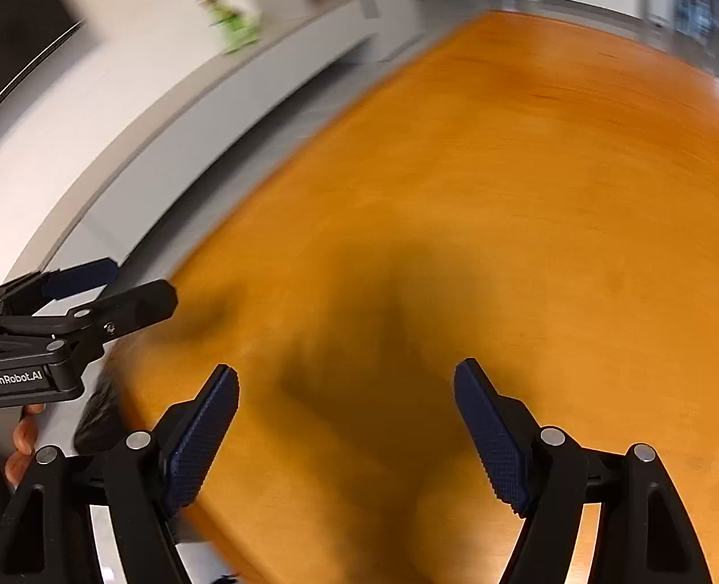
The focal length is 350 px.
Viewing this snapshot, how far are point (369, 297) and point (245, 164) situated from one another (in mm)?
1091

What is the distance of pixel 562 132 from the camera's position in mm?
244

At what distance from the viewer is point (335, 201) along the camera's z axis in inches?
10.18

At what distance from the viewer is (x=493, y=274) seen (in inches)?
7.73

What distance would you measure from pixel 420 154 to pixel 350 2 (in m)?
1.249

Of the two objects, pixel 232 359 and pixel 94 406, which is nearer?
pixel 232 359

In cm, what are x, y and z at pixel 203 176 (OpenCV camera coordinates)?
(-57.9, -42.5, 116.0)

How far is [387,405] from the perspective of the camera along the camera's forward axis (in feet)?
0.568

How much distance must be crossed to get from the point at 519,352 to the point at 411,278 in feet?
0.254

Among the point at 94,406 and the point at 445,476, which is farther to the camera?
the point at 94,406

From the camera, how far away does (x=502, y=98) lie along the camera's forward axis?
0.934 feet

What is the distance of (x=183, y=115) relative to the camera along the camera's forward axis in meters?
0.779

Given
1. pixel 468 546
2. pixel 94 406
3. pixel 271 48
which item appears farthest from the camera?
pixel 271 48

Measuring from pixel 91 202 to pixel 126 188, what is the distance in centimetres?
10.6

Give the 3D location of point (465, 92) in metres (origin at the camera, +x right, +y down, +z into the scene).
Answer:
(0.109, -0.199, 0.301)

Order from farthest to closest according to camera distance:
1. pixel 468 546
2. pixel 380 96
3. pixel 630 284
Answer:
pixel 380 96
pixel 630 284
pixel 468 546

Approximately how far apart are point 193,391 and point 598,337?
0.245 meters

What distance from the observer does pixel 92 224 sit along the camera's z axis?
2.284 ft

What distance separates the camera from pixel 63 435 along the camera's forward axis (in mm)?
744

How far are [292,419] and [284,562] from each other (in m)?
0.082

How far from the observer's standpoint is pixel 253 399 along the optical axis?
19.1 cm

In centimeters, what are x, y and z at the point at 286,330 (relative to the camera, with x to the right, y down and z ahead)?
(-4.4, 2.4, 21.0)
